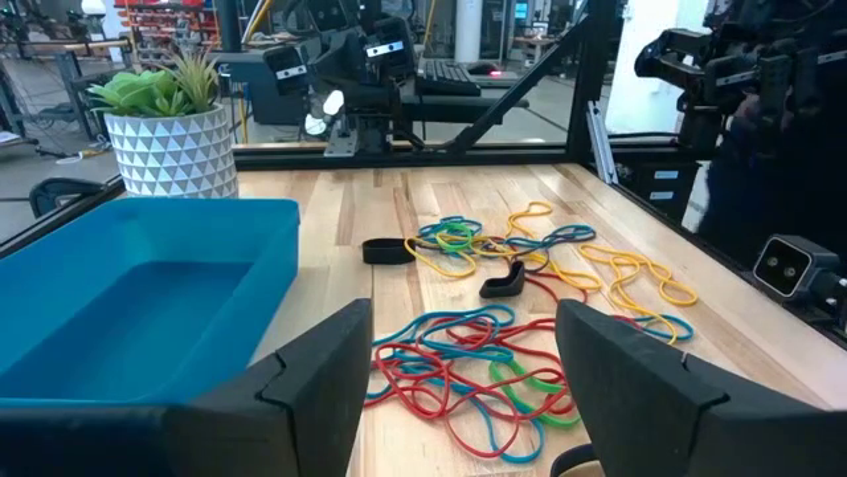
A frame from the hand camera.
I want a half-size crop that includes the part of the teal bin located at (142,293). Which half do I discard, right or left?
A: left B: right
-> B
Pulling the teal bin located at (142,293) to centre it in the picture: is the trailing edge its left or right side?
A: left B: right
-> A
